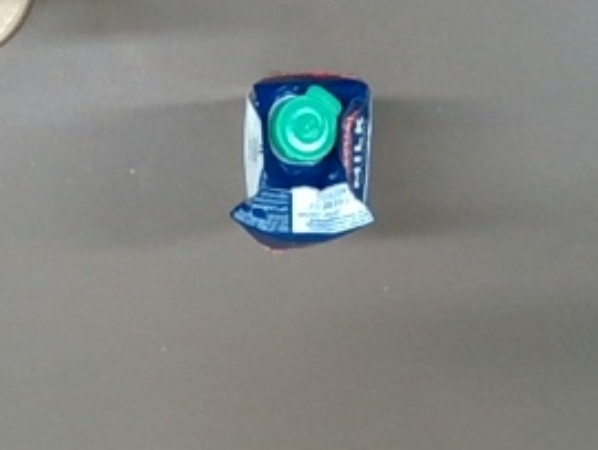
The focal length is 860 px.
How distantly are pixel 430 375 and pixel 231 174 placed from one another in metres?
0.199

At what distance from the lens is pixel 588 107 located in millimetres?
590

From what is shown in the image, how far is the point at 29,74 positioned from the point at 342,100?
0.906 feet

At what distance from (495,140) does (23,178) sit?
0.327 m

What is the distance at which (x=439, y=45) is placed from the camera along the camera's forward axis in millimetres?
583

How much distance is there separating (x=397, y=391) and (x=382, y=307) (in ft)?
0.202

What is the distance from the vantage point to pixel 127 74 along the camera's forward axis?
1.906 ft

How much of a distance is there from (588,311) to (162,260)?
0.976 ft

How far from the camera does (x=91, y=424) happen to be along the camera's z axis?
61.4cm

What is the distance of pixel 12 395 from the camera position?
2.000 ft

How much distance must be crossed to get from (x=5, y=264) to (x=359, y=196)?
30.7 cm

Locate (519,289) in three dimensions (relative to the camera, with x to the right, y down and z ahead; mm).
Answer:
(151, 44, 607)

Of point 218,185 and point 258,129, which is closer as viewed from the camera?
point 258,129

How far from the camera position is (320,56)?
1.911 feet

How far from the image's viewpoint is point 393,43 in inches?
22.92

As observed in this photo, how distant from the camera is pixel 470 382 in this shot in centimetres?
61.5

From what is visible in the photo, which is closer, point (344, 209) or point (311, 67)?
point (344, 209)

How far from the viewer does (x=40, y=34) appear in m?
0.576

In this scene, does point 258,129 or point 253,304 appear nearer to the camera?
point 258,129

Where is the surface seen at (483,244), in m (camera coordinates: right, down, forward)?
(0.126, 0.013, 0.602)

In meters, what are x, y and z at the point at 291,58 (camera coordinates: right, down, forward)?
(-0.006, -0.113, 0.582)
